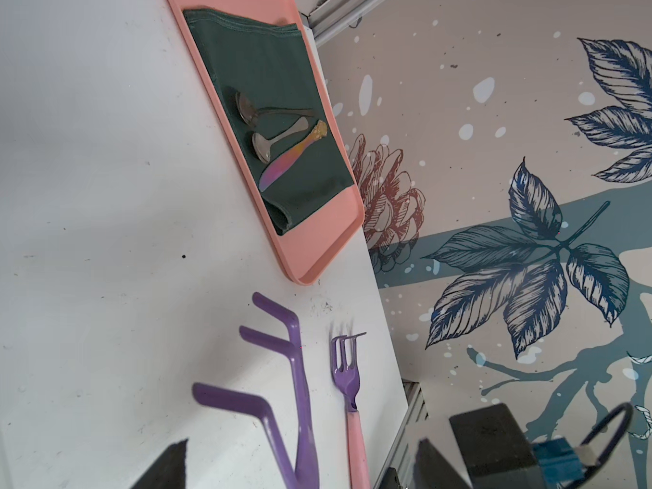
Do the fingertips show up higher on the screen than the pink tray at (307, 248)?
No
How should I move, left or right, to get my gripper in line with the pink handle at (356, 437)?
right
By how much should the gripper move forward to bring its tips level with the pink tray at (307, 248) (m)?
0.359
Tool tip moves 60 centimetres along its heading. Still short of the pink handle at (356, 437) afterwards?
No
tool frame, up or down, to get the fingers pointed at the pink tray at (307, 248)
down
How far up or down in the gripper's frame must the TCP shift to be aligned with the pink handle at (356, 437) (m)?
0.320 down
